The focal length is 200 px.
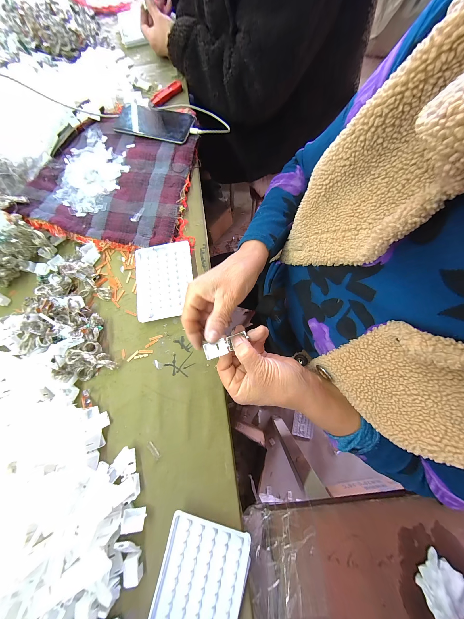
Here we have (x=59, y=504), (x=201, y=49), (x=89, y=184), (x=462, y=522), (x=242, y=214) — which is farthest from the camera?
(x=242, y=214)

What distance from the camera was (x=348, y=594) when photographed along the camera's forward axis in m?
0.248

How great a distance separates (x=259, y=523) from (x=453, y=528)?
25.8 centimetres

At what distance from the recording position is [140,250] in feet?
1.124

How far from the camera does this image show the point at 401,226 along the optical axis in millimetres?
138

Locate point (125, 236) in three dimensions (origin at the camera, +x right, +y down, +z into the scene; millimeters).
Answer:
(-189, -130, 348)

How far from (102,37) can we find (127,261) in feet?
2.335

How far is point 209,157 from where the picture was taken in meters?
0.606

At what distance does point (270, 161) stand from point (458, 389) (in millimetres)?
761

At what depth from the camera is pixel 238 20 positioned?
383 millimetres

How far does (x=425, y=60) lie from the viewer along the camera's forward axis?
0.411 feet

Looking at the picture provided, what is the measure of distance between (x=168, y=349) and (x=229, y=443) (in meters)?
0.158

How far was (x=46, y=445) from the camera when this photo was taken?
9.90 inches

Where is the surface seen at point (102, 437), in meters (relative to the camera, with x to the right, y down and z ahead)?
(-0.180, 0.178, 0.272)

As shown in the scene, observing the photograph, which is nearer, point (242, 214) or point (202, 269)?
point (202, 269)

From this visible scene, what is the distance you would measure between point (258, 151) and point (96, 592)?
944 mm

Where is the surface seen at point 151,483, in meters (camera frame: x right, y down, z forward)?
(-0.107, 0.229, 0.259)

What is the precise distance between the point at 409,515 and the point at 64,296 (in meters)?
0.592

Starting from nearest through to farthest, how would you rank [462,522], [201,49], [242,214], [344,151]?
[344,151], [462,522], [201,49], [242,214]

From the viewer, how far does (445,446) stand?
0.155 m

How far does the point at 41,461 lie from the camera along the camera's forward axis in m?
0.244

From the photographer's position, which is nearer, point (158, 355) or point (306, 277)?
point (306, 277)

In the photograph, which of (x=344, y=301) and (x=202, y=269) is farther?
(x=202, y=269)
